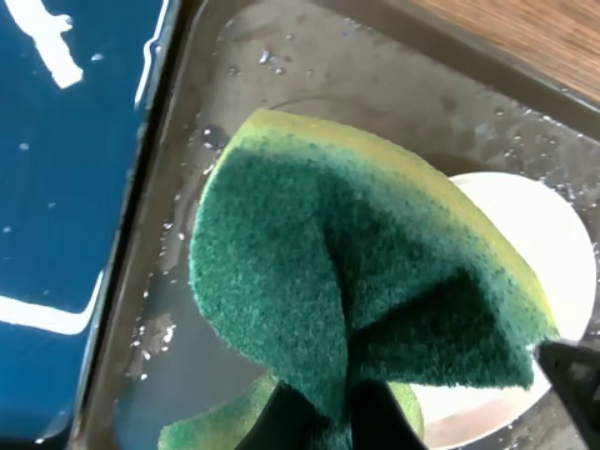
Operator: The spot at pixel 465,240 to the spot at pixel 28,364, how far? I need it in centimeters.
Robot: 23.0 centimeters.
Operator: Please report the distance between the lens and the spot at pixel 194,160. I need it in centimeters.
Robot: 19.9 centimeters.
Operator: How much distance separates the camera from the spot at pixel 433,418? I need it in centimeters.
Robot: 27.4 centimeters.
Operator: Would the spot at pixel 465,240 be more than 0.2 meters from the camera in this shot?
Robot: No.
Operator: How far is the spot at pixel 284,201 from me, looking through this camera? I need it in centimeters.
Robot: 7.7 centimeters.
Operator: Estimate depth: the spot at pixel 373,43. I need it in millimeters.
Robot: 194 millimeters.
